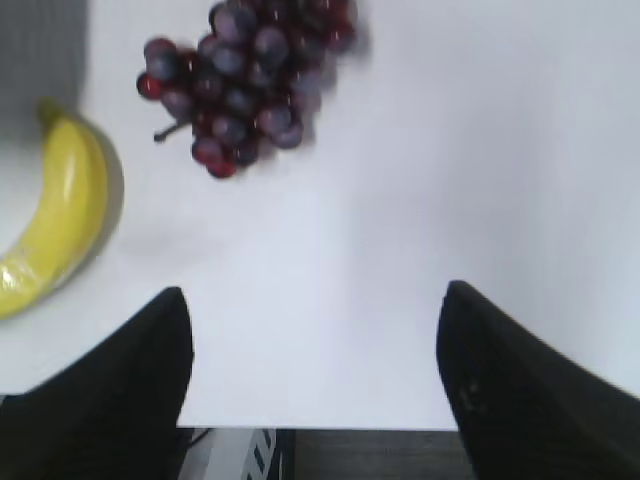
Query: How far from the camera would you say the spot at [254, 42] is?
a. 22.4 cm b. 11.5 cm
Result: a
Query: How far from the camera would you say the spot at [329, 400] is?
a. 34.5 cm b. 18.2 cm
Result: a
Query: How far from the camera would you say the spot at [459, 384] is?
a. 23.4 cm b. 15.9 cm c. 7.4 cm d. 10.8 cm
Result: d
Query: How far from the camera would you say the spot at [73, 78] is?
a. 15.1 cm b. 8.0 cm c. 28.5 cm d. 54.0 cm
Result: c
